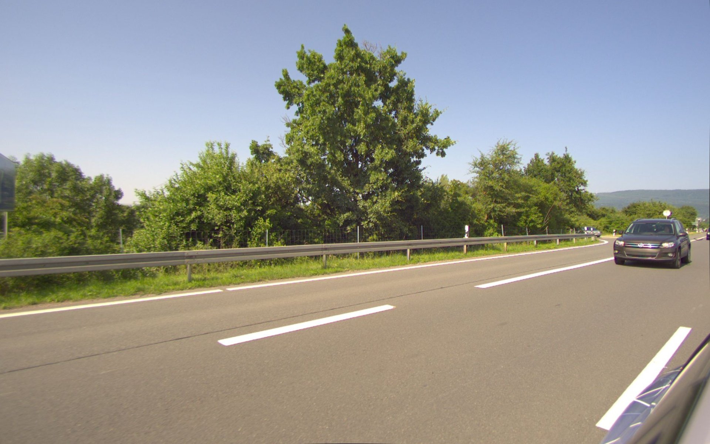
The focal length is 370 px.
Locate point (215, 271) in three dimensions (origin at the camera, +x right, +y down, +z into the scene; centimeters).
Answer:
(-399, 150, 1081)

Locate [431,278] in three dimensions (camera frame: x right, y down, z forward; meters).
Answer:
(2.12, 1.52, 9.57)

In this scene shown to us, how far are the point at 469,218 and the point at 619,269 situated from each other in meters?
10.4

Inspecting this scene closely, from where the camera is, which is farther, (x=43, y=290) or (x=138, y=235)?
(x=138, y=235)

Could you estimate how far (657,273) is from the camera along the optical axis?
411 inches

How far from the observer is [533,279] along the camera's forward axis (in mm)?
9346

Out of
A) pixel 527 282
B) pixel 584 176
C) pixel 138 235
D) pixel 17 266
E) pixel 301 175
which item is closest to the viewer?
pixel 17 266

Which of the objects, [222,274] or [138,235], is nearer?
[222,274]

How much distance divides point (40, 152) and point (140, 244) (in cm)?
1195

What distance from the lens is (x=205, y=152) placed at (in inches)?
575

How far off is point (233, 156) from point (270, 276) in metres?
5.28

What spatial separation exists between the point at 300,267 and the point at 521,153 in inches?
720

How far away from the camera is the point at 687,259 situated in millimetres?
14110

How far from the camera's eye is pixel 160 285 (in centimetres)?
814

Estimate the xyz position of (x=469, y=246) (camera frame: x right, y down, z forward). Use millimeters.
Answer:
(6303, 1487, 19453)

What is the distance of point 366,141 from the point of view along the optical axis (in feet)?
50.4

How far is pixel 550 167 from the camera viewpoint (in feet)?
132

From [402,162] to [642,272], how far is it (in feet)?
28.8

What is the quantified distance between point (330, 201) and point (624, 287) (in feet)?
35.9

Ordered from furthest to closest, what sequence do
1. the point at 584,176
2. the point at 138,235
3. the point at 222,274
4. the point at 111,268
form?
1. the point at 584,176
2. the point at 138,235
3. the point at 222,274
4. the point at 111,268

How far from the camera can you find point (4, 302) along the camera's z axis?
658cm

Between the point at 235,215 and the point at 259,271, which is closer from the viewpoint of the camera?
the point at 259,271

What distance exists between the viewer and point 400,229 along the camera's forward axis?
18.1 m
